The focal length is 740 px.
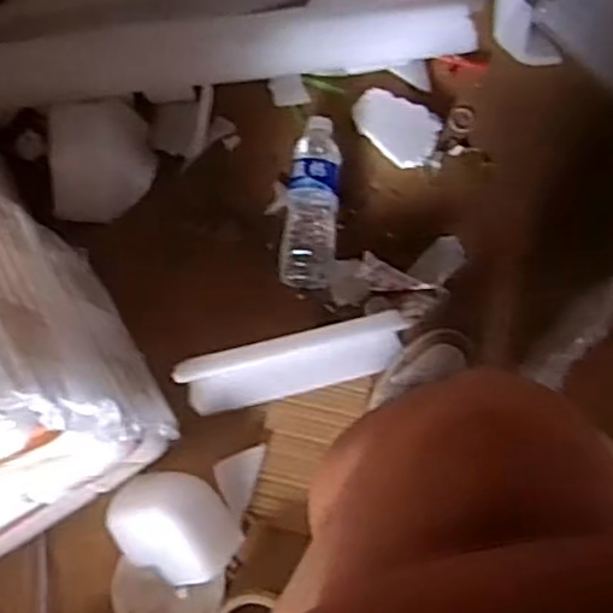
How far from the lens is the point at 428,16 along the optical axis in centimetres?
90.9

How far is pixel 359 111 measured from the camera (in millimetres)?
959

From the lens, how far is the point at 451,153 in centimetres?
93.8

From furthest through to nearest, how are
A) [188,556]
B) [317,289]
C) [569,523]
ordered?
1. [317,289]
2. [188,556]
3. [569,523]

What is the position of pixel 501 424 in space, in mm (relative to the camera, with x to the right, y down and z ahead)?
(91, 54, 343)

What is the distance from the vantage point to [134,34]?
0.941 m

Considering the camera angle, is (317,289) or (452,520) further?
(317,289)

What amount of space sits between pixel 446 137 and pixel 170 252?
380 millimetres

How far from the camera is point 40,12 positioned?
0.912 m

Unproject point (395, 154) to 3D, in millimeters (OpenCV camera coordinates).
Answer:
(118, -198, 943)

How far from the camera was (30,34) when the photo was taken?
920 mm

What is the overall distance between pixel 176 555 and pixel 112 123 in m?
0.502

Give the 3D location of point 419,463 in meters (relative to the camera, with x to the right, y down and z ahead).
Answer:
(0.054, 0.071, 0.348)

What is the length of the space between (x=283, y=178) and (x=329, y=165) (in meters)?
0.069

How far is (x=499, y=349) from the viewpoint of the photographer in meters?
0.887

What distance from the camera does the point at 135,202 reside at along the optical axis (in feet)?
3.053

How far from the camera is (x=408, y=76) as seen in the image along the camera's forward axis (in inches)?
37.53

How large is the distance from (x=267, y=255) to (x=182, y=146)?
179 millimetres

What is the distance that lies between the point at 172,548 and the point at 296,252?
34.9 cm

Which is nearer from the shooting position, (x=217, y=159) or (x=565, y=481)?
(x=565, y=481)

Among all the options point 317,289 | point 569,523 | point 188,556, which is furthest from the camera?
point 317,289

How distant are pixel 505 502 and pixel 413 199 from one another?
62.1 cm
